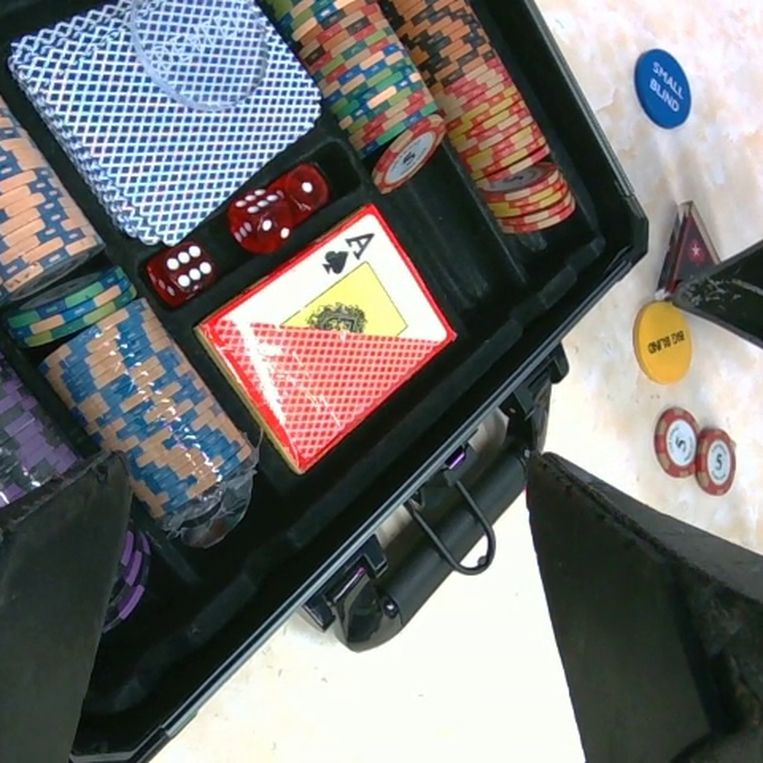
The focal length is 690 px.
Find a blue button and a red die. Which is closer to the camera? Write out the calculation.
Blue button: at (658, 75), depth ≈ 41.5 cm
Red die: at (182, 269), depth ≈ 23.7 cm
Comparison: 23.7 < 41.5
Answer: red die
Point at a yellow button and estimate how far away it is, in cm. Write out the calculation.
Position in the image: (663, 342)
Edge pixels: (663, 302), (663, 383)
Size in pixels = 383 - 302 = 81 px
Physical size ≈ 4.7 cm
Distance from the camera = focal length * physical size / size in pixels = 690 * 4.7 / 81 = 40.0 cm
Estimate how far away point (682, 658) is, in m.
0.084
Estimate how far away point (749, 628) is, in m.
0.071
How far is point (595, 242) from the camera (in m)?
0.319
